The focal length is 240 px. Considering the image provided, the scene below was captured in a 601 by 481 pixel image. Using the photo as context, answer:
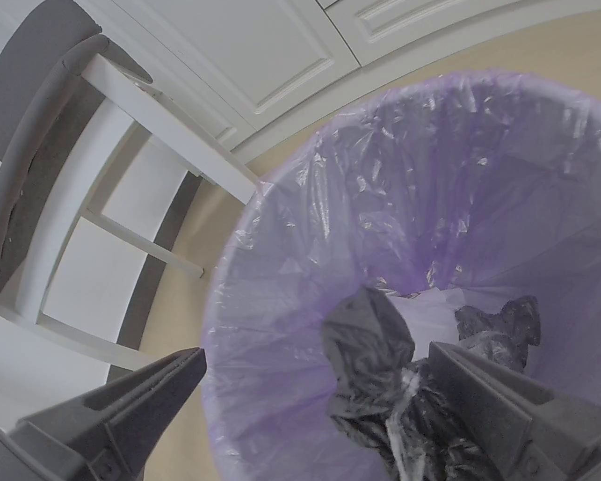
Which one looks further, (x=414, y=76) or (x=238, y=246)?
(x=414, y=76)

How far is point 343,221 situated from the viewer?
171 millimetres

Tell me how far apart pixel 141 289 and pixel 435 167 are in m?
1.093

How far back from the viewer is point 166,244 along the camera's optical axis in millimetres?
1035

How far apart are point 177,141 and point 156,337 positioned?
793 millimetres

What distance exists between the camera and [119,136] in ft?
0.618

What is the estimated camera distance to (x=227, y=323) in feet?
0.467

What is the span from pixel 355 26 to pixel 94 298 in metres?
1.210

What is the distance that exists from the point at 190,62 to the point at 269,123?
317 mm

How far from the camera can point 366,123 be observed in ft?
0.478

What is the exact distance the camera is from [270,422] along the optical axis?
0.109 m

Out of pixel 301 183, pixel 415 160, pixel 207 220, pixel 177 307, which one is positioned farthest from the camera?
pixel 207 220

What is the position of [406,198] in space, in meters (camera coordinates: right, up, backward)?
(0.075, 0.030, -0.161)

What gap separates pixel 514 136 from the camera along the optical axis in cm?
9.0

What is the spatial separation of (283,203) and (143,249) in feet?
1.989

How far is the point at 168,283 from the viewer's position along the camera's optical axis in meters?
0.888

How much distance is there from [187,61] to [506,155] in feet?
2.645

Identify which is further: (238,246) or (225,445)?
(238,246)

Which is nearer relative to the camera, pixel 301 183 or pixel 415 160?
pixel 415 160

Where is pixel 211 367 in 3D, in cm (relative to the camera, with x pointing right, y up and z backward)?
(-4.9, -6.9, -12.0)

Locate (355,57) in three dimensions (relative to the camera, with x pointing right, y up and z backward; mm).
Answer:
(142, 482, -534)

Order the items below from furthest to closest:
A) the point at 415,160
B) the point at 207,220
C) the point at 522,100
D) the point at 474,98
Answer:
the point at 207,220 > the point at 415,160 > the point at 474,98 > the point at 522,100

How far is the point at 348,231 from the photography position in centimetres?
17.3
